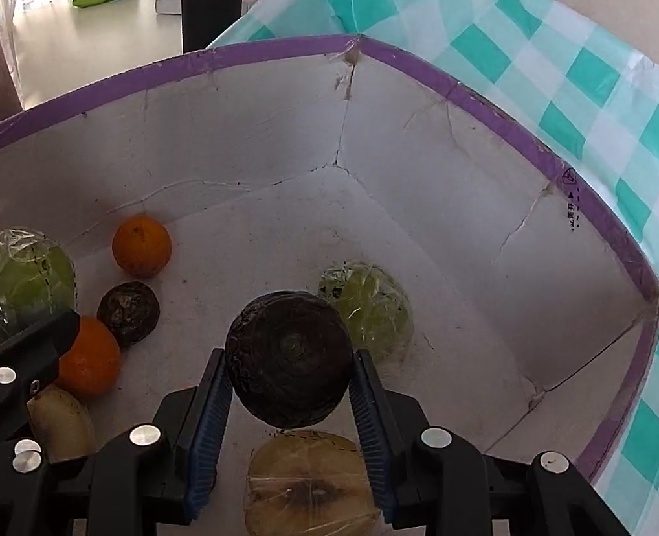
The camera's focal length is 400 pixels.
Pick the nearer of the surface at x=404, y=44 and the surface at x=220, y=129. Answer in a sentence.

The surface at x=220, y=129 is closer to the camera.

Say the depth of the surface at x=355, y=330. I need it in cm. Tell me briefly.

20.6 centimeters.

I'm wondering how far the surface at x=404, y=44 is from the surface at x=353, y=194. I need it in cm. Tell me briefly.

approx 13.6 centimeters

I wonder if the surface at x=293, y=213 is further away from the camera than the surface at x=169, y=250.

yep

